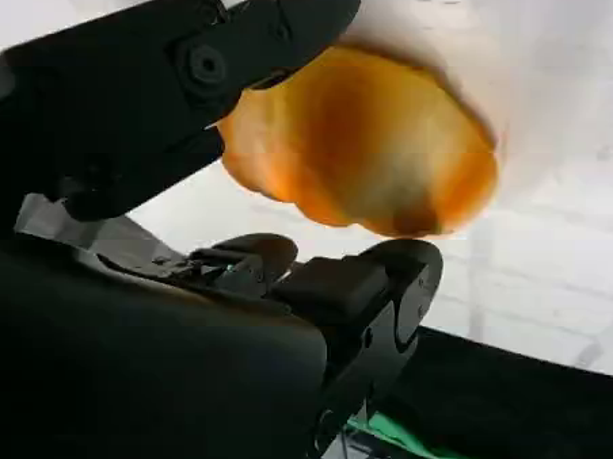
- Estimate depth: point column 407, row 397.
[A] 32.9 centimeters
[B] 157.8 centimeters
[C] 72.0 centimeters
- C
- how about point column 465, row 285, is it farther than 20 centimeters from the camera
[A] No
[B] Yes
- B
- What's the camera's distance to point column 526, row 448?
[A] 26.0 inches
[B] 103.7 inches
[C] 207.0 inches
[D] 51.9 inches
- A
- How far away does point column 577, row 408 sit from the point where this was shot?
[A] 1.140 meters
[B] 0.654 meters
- B
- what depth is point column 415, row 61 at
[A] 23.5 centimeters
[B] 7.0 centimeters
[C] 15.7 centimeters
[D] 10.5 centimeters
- C
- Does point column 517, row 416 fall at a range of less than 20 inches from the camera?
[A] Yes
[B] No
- B
